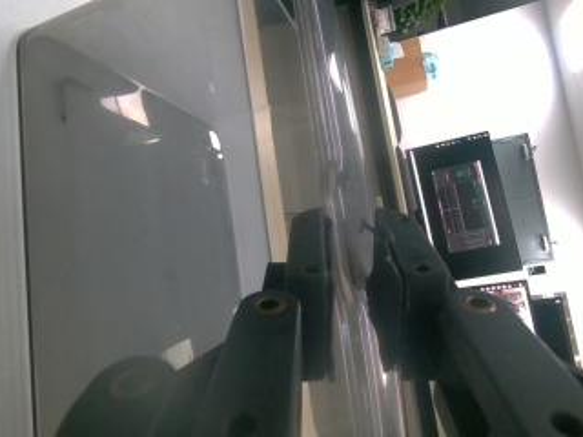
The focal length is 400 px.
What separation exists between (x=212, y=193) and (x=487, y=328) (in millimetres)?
249

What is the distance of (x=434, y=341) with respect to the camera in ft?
0.243

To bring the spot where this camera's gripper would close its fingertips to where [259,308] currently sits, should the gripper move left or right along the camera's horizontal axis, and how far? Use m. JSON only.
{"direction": "left", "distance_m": 0.021}

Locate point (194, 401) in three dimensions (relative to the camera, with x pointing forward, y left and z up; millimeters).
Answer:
(55, 13, -25)

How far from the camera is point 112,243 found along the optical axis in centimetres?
19.5

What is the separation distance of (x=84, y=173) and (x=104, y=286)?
5.3 centimetres

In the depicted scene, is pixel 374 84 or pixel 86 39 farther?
pixel 374 84

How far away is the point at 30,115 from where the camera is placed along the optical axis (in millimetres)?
163

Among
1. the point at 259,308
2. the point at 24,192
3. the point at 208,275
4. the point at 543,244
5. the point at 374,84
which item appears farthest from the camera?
the point at 543,244

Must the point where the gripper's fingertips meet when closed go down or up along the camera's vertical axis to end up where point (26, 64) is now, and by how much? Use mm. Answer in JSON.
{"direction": "up", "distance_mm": 68}

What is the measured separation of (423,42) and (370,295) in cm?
470.0

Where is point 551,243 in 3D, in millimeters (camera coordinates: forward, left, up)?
(3733, -2558, -243)

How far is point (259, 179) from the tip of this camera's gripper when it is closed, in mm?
272

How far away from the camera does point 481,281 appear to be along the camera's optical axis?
1.576 m

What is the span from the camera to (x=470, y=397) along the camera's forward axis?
0.196ft

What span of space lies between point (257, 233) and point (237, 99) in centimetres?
12.5

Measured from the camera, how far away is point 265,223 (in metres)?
0.369

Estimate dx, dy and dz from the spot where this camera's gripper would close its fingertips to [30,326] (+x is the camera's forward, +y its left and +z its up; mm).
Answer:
(38, 111, -33)

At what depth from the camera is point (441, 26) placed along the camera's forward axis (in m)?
4.263

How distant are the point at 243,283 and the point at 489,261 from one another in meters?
1.533

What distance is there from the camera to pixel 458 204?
1.646 meters

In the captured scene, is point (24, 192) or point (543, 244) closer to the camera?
point (24, 192)

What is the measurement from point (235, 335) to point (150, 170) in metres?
0.190

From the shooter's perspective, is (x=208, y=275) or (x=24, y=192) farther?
(x=208, y=275)

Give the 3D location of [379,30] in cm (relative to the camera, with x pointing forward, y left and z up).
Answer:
(180.2, -41.1, 87.3)

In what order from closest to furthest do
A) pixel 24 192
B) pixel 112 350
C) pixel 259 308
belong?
pixel 259 308, pixel 24 192, pixel 112 350

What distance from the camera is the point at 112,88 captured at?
215 mm
